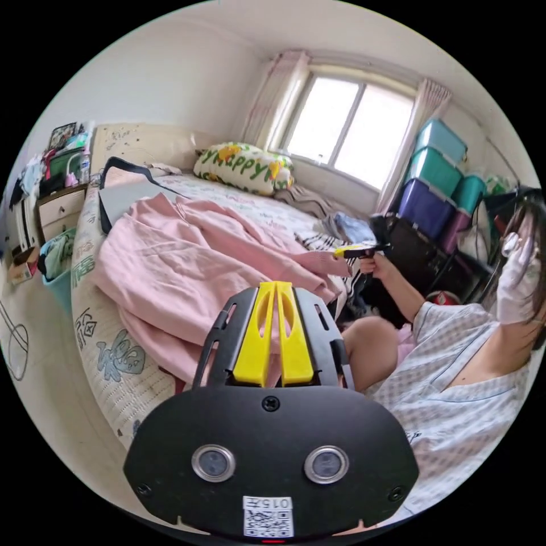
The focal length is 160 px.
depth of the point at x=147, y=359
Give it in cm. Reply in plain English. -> The z-distance from the camera to the point at x=147, y=359 is 17.3 cm.
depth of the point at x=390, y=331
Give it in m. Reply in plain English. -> The point at x=390, y=331 sits 0.389 m from the camera.
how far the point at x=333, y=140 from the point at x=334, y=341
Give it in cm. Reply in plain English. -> The estimated distance from the point at x=334, y=341 to the point at x=333, y=140 is 245.5 cm.
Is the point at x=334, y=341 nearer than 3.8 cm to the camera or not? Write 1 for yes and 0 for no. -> 0
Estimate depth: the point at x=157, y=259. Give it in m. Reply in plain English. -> From where the picture was taken, the point at x=157, y=259 is about 0.314 m away.
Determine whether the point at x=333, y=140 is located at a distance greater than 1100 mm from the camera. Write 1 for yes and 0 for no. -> 1
